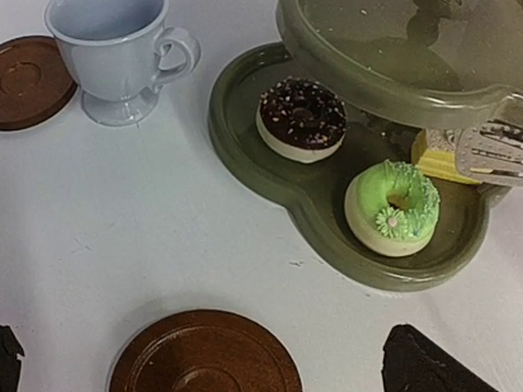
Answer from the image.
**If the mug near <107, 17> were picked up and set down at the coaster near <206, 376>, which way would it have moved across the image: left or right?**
Right.

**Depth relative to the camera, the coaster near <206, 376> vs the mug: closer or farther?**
Closer.

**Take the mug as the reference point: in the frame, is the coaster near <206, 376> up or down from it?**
Down.

